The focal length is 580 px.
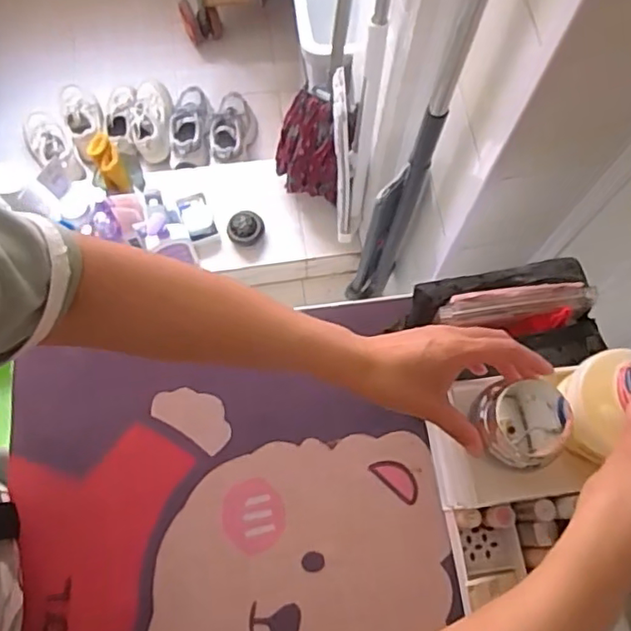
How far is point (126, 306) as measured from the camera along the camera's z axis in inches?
14.58

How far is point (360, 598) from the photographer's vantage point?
1.674 feet

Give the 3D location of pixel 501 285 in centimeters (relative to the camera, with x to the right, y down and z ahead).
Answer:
(16.2, -2.6, 50.8)

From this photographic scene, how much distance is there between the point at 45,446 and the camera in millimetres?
535

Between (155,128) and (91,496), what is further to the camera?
(155,128)

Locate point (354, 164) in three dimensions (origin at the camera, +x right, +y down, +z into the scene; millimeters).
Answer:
(74, -290, 1118)

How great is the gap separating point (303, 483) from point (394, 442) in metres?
0.094

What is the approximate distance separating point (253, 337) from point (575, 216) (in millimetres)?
571

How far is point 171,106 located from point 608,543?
4.574 feet

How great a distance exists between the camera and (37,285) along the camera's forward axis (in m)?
0.332

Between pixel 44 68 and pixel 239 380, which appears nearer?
pixel 239 380

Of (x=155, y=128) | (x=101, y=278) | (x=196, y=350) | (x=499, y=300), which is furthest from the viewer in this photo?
(x=155, y=128)

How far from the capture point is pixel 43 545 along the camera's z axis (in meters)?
0.506

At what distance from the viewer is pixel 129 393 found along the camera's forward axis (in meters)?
0.560

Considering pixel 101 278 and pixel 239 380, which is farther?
pixel 239 380

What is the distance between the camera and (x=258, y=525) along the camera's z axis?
0.530 metres

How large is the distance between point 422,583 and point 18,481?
37.1 cm

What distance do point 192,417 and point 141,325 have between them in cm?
20.3

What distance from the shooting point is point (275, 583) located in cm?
51.4

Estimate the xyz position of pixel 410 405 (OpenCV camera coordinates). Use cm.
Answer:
(6.8, 6.4, 41.3)

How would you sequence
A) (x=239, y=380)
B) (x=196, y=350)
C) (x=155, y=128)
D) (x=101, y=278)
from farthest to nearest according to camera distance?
(x=155, y=128) → (x=239, y=380) → (x=196, y=350) → (x=101, y=278)

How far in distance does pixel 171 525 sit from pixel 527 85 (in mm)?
544

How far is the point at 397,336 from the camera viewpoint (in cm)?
43.9
